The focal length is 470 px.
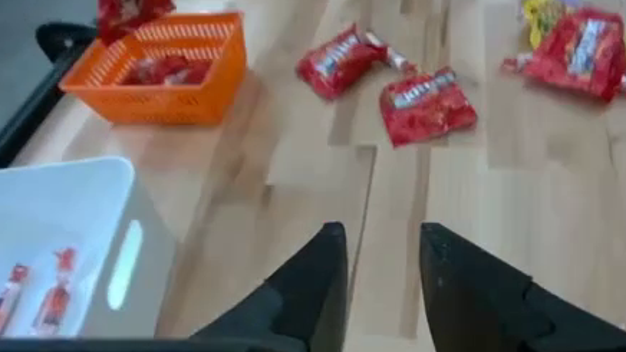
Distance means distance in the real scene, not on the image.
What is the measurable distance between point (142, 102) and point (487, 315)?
0.41 meters

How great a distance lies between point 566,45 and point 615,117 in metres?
0.08

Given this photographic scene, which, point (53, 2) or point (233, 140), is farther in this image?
point (53, 2)

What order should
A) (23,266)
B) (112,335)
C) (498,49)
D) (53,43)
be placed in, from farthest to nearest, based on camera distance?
(53,43)
(498,49)
(23,266)
(112,335)

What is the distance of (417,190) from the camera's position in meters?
0.35

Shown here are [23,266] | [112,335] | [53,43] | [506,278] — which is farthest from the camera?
[53,43]

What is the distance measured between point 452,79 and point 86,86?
0.33 meters

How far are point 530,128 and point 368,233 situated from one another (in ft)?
0.52

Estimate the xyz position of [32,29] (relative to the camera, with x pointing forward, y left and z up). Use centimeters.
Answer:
(258.7, 152.5, 80.0)

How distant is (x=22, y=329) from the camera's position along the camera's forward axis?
34.1 centimetres

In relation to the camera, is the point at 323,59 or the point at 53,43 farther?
the point at 53,43

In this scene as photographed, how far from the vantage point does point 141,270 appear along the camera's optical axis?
309 millimetres

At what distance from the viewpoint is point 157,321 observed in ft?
1.08

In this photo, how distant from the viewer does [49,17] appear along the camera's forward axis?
2.63 m

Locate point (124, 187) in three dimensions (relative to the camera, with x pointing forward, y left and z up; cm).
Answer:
(32.9, 13.0, -0.8)

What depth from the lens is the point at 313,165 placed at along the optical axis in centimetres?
38.7

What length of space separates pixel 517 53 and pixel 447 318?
39.4 cm

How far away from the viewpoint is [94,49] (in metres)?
0.47

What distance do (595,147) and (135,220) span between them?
331mm

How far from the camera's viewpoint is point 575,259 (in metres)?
0.29

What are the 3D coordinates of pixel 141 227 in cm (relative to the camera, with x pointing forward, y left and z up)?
(31.2, 11.1, -3.3)

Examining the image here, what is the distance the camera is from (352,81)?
43.9 centimetres

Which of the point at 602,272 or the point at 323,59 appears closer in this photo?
the point at 602,272
